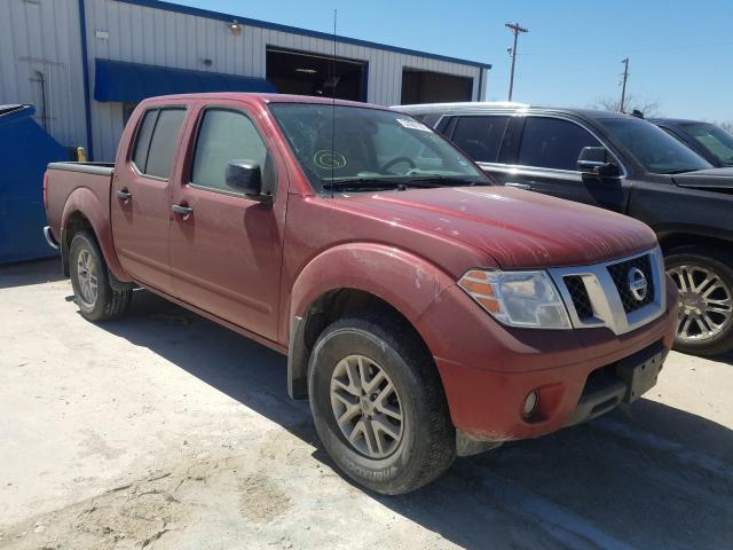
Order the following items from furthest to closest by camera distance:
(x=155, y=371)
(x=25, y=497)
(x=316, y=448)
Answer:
1. (x=155, y=371)
2. (x=316, y=448)
3. (x=25, y=497)

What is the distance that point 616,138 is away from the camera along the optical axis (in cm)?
536

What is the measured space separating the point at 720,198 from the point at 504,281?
3128 millimetres

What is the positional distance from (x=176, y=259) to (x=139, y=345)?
115 centimetres

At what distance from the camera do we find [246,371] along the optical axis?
4.35 metres

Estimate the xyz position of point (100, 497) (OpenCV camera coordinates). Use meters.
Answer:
(-1.21, 1.02, 2.82)

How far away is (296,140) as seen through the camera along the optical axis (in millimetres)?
3420

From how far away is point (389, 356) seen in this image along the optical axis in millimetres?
2629

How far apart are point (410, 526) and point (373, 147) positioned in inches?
84.8

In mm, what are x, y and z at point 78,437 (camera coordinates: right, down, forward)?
(-1566, 881, 3361)

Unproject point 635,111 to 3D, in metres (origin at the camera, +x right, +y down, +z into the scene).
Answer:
(3.73, -2.26, 8.58)

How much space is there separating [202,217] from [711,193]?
3.77 metres

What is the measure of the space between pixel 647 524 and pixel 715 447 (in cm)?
103

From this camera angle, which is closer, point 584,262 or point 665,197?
point 584,262

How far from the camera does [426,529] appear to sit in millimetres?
2672

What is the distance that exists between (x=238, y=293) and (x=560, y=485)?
2.00 metres

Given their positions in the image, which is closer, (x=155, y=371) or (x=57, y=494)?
(x=57, y=494)

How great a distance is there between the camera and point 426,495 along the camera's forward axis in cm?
293

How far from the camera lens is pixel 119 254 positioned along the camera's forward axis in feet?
15.5

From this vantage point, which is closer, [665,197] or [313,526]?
[313,526]

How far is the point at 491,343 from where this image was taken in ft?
7.63

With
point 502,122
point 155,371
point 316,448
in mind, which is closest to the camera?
point 316,448

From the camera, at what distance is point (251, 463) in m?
3.15
